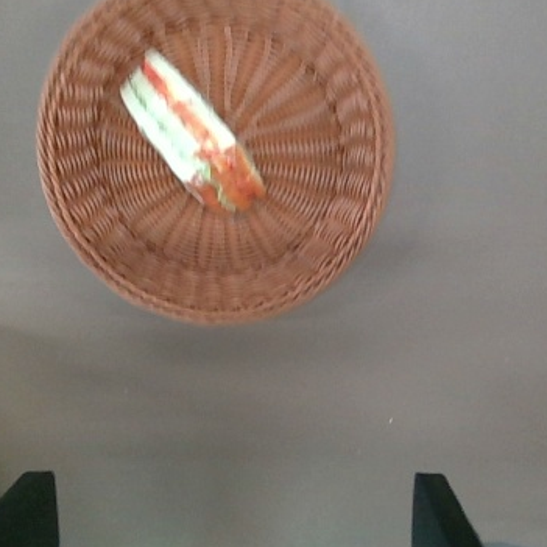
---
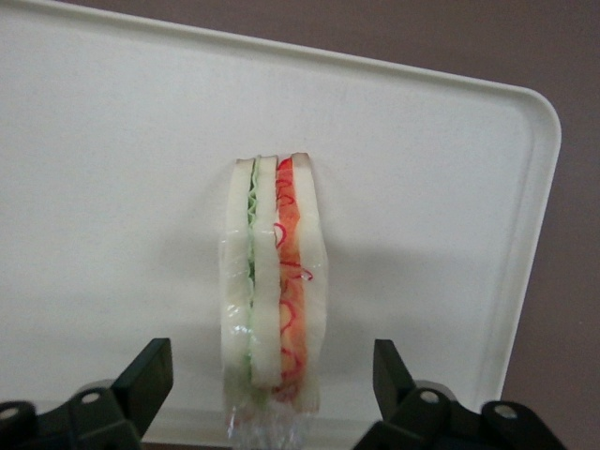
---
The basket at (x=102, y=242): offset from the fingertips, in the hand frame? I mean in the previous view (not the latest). Shift 14.7cm to the left, 3.1cm up and 38.0cm forward.
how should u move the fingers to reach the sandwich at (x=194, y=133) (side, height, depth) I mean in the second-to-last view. Head 5.4cm to the left, 11.9cm up and 31.3cm forward.
